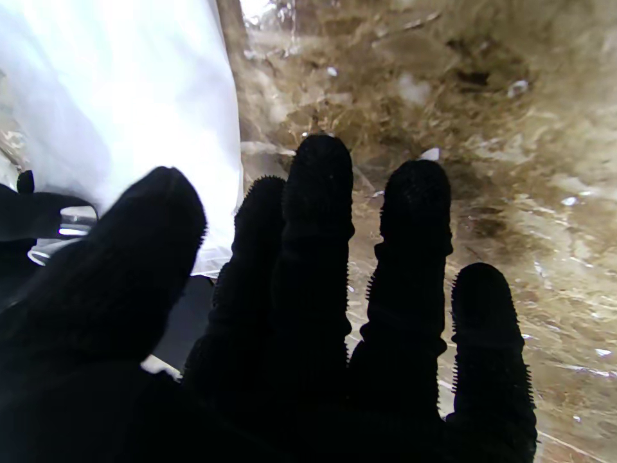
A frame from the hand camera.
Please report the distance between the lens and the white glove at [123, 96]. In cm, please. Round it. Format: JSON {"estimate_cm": 14}
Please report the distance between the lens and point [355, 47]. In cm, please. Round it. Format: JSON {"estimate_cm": 9}
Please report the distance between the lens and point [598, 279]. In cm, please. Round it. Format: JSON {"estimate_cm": 11}
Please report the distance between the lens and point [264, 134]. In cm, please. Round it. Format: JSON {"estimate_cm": 13}
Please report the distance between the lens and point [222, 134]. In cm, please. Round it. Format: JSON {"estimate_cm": 13}
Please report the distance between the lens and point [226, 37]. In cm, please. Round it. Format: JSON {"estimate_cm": 10}
